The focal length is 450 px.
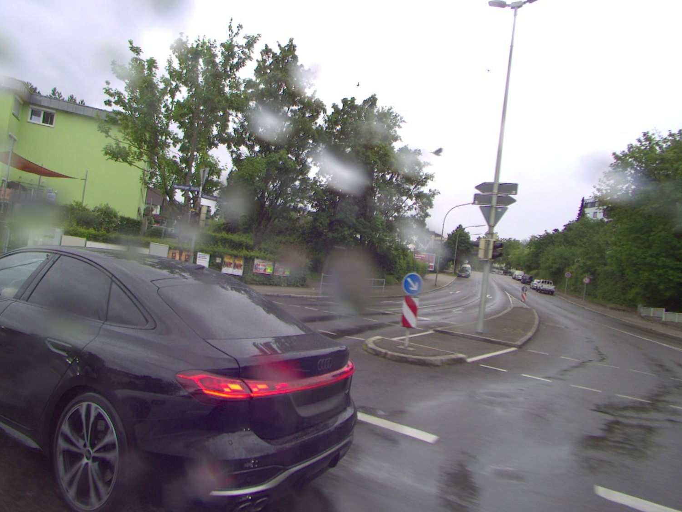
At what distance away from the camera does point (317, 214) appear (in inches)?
1261

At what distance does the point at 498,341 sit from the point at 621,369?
2917 mm

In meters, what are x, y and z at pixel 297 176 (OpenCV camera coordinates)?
(-2.83, -4.84, 28.46)

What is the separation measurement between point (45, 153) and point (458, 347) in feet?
119

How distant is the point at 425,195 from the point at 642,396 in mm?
29914

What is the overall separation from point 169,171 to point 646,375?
1883 centimetres

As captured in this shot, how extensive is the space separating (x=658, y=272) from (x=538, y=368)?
1235 inches

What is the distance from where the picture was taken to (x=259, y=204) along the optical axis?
2971 cm

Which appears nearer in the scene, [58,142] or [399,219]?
[58,142]

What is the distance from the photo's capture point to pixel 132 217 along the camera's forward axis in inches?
1448

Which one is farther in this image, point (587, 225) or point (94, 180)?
point (587, 225)

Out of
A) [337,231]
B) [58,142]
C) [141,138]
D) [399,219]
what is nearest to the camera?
[141,138]

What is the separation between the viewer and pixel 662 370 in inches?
495

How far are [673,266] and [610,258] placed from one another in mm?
13485

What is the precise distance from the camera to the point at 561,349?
46.8 ft

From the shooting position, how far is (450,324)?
17.0 metres

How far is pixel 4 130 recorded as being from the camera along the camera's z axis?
30966 mm

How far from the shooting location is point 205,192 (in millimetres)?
20803

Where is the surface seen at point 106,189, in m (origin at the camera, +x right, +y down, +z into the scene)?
(-19.38, -5.28, 35.99)

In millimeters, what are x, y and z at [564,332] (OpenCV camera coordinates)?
(9792, 3244, 20610)

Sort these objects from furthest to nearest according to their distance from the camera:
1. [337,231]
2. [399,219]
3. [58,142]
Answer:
1. [399,219]
2. [58,142]
3. [337,231]

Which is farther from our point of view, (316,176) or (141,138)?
(316,176)

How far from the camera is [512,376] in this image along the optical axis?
29.1ft
